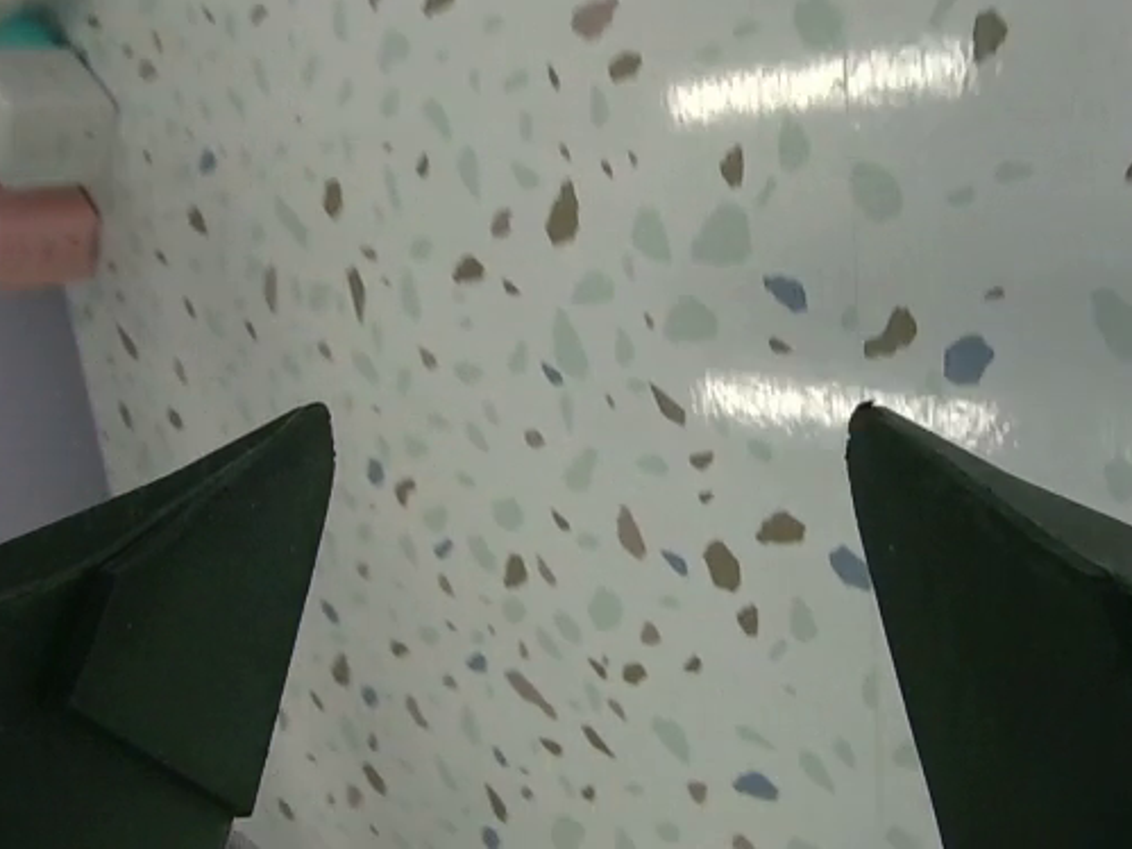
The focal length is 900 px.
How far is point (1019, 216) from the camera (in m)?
0.231
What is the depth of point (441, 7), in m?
0.343
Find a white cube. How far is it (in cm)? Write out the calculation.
Pixel: (37, 110)
Endpoints: (39, 48), (39, 187)
Apparent span = 187 − 48 = 139 px
Actual span ≈ 8.0 cm
Depth = focal length × actual span ÷ apparent span = 900 × 8.0 ÷ 139 = 51.8 cm
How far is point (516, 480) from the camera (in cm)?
37.7
